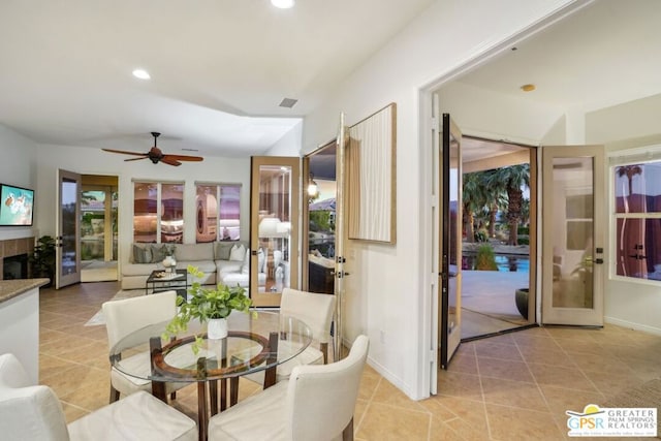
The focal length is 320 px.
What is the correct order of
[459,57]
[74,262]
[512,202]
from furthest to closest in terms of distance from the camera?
[512,202]
[74,262]
[459,57]

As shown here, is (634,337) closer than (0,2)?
No

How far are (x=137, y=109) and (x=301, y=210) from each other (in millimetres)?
2623

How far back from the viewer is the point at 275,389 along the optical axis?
1742 mm

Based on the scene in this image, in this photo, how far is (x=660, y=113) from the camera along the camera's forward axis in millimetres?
3703

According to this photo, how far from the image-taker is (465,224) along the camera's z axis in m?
10.2

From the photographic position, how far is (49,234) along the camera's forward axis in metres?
6.42

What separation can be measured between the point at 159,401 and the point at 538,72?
4.20 m

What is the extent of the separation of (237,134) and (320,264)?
9.55ft

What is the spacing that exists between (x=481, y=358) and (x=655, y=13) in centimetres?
313

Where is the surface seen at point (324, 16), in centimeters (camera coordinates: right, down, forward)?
(-4, -151, 236)

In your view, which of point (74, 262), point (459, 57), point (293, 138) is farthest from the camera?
point (74, 262)

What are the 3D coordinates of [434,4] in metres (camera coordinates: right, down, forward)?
(0.72, -1.51, 2.24)

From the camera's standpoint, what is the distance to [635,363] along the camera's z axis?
3055mm

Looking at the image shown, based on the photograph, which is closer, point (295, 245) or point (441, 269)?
point (441, 269)

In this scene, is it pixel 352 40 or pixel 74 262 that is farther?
pixel 74 262

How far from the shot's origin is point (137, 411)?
153cm

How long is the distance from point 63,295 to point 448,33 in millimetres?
6966

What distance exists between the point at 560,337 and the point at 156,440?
13.9ft

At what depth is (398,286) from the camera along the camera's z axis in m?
2.61

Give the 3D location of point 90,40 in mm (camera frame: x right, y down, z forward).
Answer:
(-2011, -1505, 2682)

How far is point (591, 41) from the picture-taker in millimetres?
2713

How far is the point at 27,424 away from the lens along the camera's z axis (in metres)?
1.01
